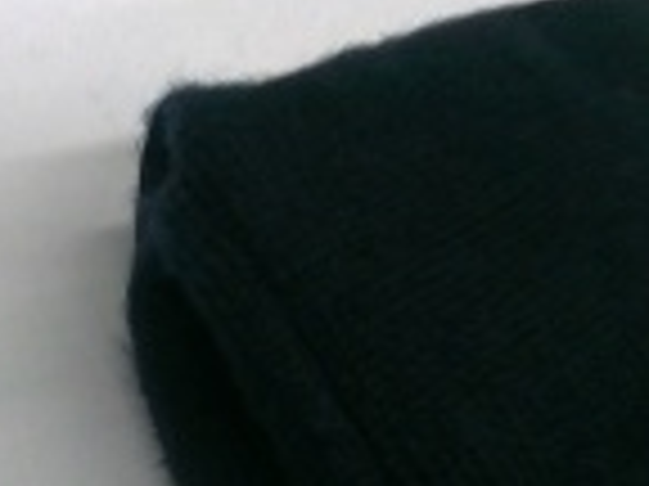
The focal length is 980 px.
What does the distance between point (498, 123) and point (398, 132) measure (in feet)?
0.037

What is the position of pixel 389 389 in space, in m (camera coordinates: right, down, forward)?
(0.005, 0.012, 0.082)

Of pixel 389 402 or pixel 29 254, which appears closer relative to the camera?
pixel 389 402

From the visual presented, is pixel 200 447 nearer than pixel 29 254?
Yes

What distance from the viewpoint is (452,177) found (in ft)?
0.310

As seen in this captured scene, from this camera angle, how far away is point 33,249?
110 millimetres

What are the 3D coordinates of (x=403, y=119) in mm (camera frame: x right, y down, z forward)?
(7, -12, 96)

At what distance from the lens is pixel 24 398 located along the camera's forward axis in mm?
101

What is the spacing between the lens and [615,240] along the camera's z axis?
0.099 m

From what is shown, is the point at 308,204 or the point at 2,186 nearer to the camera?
the point at 308,204

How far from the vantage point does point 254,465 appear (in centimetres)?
8.1

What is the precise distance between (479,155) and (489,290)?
0.014m

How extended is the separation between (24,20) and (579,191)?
7.3 cm

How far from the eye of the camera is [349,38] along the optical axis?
0.140 metres

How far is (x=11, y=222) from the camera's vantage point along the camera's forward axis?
0.363 feet

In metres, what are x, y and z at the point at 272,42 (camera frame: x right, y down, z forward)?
(-0.007, -0.027, 0.135)

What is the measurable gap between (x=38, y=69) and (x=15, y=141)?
0.011 metres

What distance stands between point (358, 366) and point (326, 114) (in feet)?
0.082

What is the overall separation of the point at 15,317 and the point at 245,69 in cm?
4.7

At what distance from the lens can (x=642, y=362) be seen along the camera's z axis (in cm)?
9.4

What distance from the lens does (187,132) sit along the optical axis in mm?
88
